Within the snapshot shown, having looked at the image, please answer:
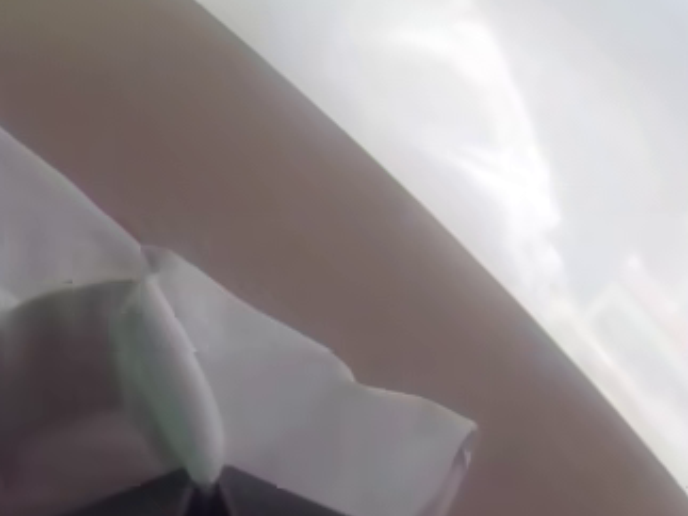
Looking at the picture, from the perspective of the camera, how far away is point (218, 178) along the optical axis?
1.531ft

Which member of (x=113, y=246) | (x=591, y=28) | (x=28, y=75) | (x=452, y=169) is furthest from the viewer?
(x=452, y=169)

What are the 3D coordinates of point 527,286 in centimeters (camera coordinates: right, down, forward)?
(19.1, 2.8, 74.4)

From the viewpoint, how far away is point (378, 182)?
1.677 ft

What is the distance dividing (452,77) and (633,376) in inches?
13.53

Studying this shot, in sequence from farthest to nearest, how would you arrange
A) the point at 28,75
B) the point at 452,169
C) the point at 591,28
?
the point at 452,169, the point at 591,28, the point at 28,75

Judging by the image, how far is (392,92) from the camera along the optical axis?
0.785m

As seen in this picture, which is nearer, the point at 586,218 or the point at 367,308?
the point at 367,308

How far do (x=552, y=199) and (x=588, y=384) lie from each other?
27.5 cm

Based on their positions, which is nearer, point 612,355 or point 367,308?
point 367,308

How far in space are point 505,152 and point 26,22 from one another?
456mm

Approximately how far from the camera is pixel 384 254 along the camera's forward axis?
469 mm

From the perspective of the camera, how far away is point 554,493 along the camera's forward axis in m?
0.392

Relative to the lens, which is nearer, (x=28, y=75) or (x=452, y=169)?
(x=28, y=75)

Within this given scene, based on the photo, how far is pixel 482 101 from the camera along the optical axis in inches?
27.94

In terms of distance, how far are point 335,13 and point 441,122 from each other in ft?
0.588

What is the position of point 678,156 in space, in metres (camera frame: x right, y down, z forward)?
(0.291, -0.088, 0.582)

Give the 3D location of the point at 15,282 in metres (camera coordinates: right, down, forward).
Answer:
(-0.171, 0.012, 0.357)

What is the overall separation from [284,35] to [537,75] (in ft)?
1.127

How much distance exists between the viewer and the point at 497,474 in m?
0.388

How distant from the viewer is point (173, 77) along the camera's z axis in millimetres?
522

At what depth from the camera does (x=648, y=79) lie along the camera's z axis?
0.581 m

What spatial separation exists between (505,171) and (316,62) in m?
0.272
